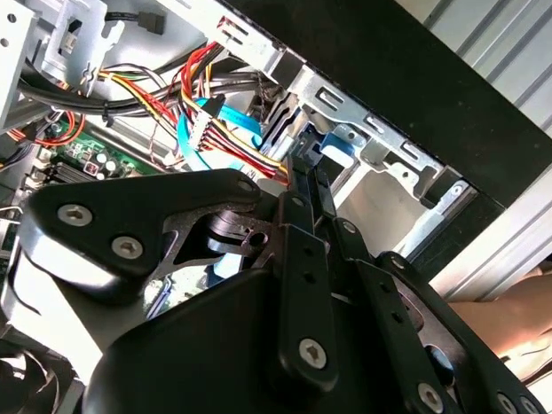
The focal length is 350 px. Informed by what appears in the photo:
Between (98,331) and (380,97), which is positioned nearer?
(98,331)

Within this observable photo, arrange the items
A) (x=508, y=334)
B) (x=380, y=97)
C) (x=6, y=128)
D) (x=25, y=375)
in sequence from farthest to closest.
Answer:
1. (x=508, y=334)
2. (x=25, y=375)
3. (x=6, y=128)
4. (x=380, y=97)

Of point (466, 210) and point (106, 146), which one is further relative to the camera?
point (106, 146)

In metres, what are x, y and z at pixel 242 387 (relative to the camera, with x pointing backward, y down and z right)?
(-0.060, 0.031, -0.006)

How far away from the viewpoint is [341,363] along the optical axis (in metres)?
0.07

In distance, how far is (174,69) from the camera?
28.6 cm

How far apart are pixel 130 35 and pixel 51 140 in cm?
10.5

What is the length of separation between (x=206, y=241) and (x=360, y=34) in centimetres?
9.5

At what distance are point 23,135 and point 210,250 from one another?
0.23 m

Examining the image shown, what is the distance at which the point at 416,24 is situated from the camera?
130 millimetres

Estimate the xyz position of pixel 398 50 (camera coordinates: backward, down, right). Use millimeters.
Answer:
(-133, -60, 47)

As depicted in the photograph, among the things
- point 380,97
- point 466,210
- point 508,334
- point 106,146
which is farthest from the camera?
point 508,334

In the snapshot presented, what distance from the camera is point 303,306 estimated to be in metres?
0.07

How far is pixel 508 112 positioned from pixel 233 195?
0.406ft

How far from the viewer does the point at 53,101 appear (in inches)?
8.65

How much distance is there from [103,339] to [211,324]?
20mm

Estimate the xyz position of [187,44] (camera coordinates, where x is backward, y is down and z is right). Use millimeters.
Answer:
(-282, -131, -71)

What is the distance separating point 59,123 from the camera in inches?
11.35

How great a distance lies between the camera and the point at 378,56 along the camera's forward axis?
13.4 centimetres

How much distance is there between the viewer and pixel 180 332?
0.212ft

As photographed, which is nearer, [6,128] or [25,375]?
[6,128]

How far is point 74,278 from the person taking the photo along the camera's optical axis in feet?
0.22

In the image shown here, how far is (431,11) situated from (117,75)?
24.9 cm
